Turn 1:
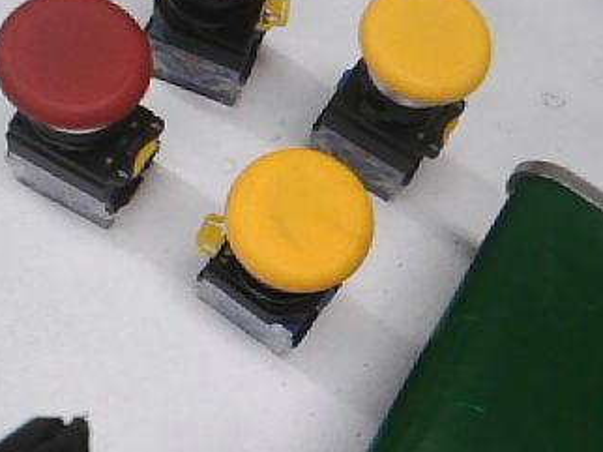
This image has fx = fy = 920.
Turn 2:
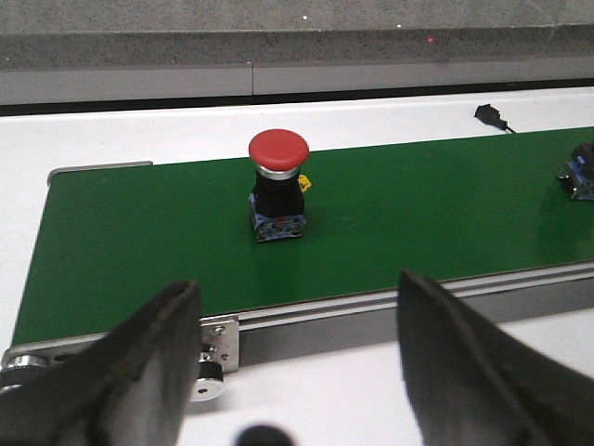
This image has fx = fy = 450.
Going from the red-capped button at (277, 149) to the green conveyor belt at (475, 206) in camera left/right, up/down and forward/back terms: 6.0 inches right, 1.4 inches down and 3.3 inches forward.
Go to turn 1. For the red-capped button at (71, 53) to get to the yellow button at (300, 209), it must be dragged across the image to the right.
